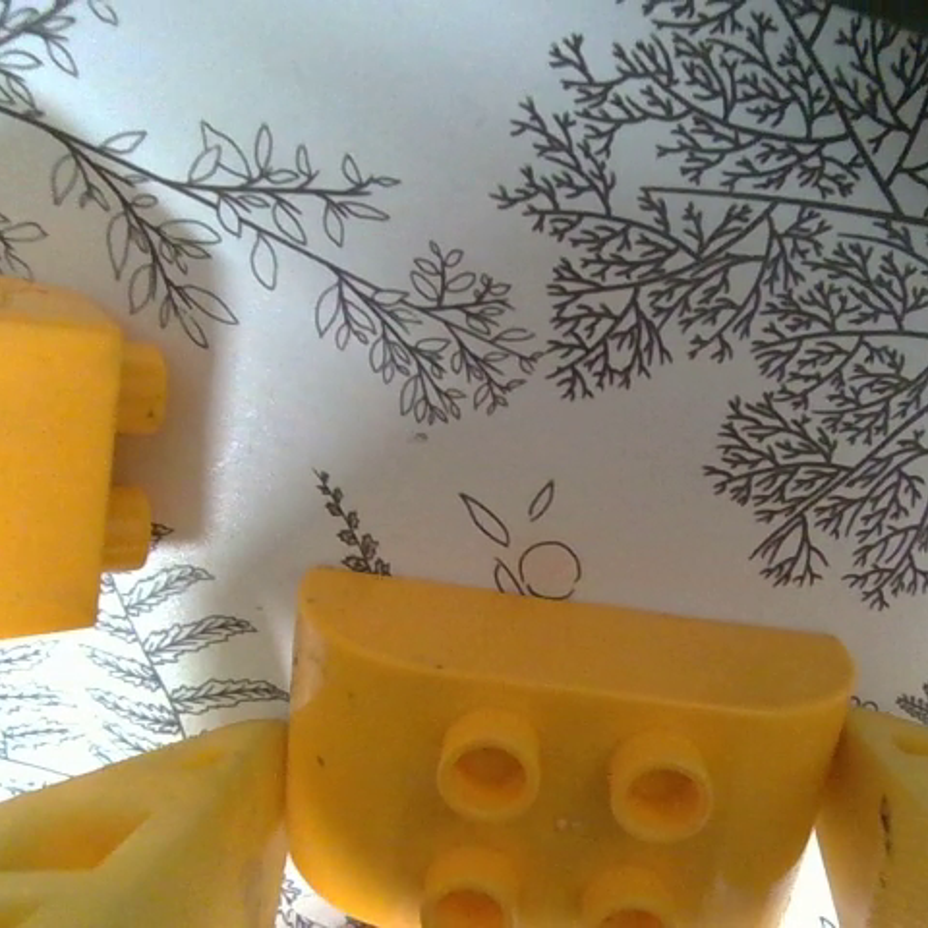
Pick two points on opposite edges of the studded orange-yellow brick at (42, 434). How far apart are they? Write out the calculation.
Actual size ≈ 3.4 cm
Edges: (42, 287), (42, 631)
Size in pixels = 631 - 287 = 344 px
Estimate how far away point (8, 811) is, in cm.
6.9
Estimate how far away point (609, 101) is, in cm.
7.4
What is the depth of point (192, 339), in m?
0.081
